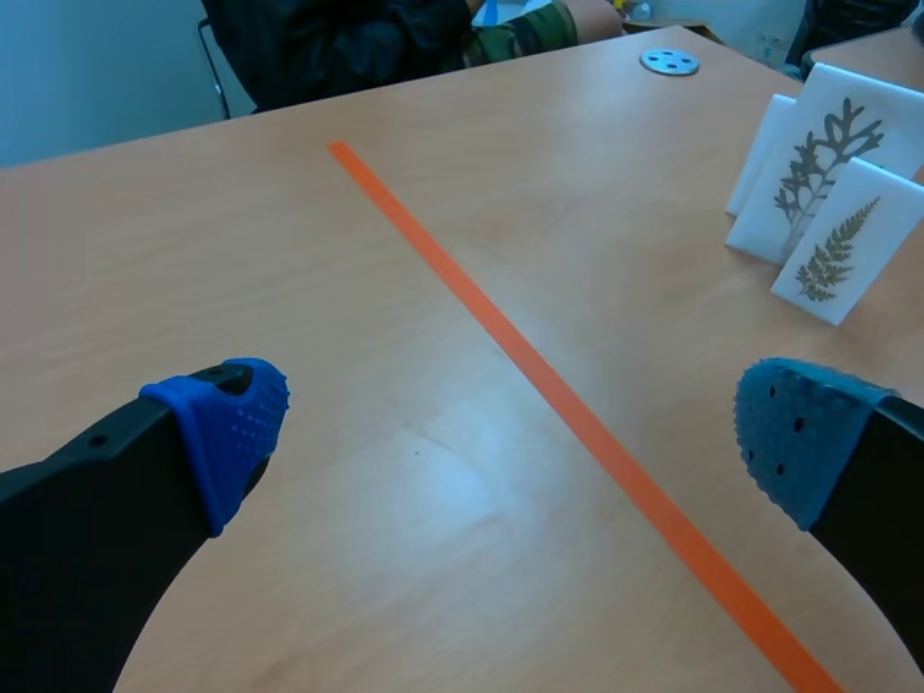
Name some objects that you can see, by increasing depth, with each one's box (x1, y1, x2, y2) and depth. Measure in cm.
orange tape strip: [329, 141, 842, 693]; 26.4 cm
white tile with fern print: [771, 159, 924, 325]; 36.6 cm
white tile with fern print: [726, 65, 924, 264]; 37.7 cm
white tile with fern print: [726, 94, 796, 215]; 42.4 cm

